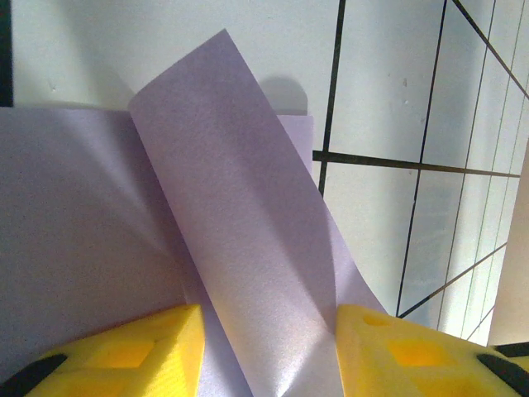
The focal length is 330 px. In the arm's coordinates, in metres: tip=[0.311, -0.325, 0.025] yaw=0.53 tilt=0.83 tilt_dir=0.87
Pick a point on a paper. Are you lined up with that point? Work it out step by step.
Paper: at (274, 264)
Going straight down, the gripper lands at: (267, 319)
Error right in the picture ≈ -0.004 m
Error up in the picture ≈ 0.020 m
Picture right, in the arm's axes = (cos(yaw), sin(yaw)) = (cos(0.53), sin(0.53)) = (0.863, 0.506)
Picture up, in the arm's axes = (-sin(yaw), cos(yaw)) = (-0.506, 0.863)
Move = error right × picture right + error up × picture up = -0.004 × (0.863, 0.506) + 0.020 × (-0.506, 0.863) = (-0.014, 0.015) m
Goal = tip + move = (0.311, -0.325) + (-0.014, 0.015) = (0.297, -0.310) m
Length of the move = √((-0.014)² + 0.015²) = 0.021 m
Lined up (within 0.02 m)? 0.021 ≥ 0.02, so no
